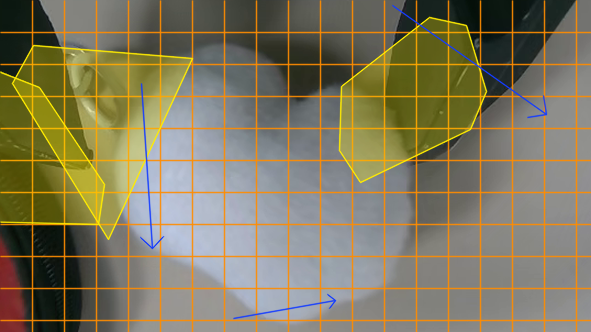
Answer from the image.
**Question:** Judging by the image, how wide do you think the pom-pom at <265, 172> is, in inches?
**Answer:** The pom-pom at <265, 172> is roughly 1.8 inches across.

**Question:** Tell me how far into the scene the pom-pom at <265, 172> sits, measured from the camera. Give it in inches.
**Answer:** In this image, the depth of the pom-pom at <265, 172> is roughly 3.0 inches.

